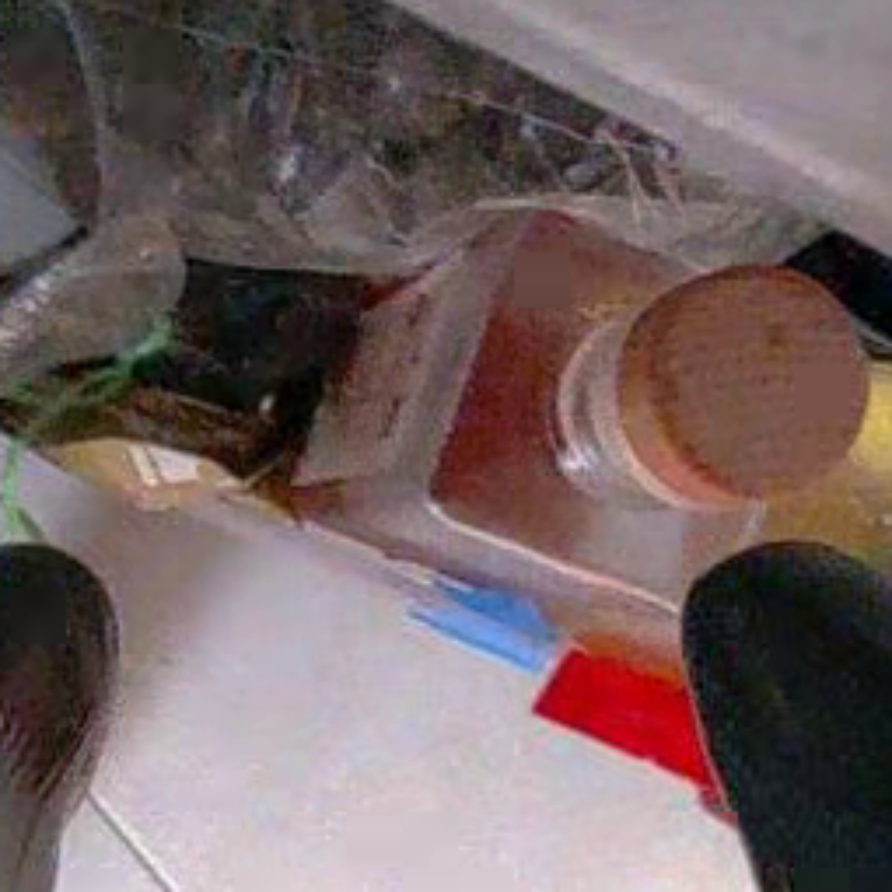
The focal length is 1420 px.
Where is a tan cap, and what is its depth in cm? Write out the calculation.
Pixel: (746, 362)
Edges: (620, 384), (865, 384)
Span in the image = 865 - 620 = 245 px
Real span ≈ 3.3 cm
Depth = focal length * real span / span in the image = 1420 * 3.3 / 245 = 19.1 cm
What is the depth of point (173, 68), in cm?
25.7
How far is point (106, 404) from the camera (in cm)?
32.1
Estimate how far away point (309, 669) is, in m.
0.635
